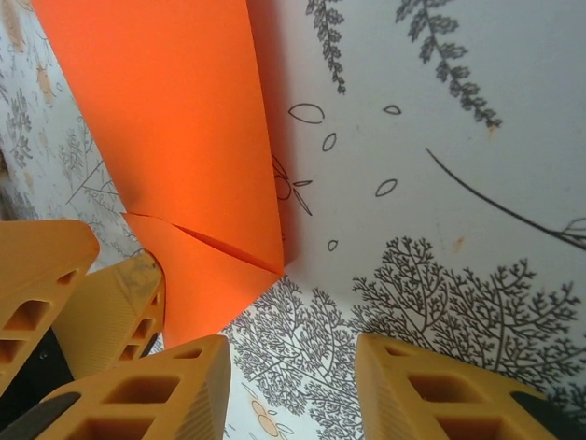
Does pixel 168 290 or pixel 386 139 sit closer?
pixel 386 139

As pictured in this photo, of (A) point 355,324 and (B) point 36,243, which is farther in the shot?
(B) point 36,243

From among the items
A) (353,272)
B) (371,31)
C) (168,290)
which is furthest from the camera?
(168,290)

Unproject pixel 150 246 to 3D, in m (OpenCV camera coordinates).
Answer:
(-0.061, 0.011, 0.156)

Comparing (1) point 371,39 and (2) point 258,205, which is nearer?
(1) point 371,39

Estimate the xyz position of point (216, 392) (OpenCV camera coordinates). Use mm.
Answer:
(-17, 38, 80)

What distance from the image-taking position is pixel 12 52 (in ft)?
0.666

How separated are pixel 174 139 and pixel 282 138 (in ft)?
0.133

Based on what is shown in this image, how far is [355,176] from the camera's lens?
7.6cm

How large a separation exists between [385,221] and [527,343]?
0.033 m

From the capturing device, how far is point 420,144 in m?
0.065

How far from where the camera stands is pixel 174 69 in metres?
0.099

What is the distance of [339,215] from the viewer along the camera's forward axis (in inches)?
3.27

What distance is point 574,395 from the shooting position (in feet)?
0.203

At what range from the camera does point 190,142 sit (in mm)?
105

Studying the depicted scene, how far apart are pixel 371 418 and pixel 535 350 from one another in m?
0.037

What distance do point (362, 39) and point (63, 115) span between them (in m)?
0.174

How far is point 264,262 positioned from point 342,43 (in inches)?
2.38

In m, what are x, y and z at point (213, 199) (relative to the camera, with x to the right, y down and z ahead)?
(-0.024, -0.006, 0.109)

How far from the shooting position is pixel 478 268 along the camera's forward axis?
65 mm

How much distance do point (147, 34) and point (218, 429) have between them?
4.03 inches

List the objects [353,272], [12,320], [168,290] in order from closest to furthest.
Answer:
[353,272] < [12,320] < [168,290]

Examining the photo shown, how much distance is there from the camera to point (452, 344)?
0.075 m
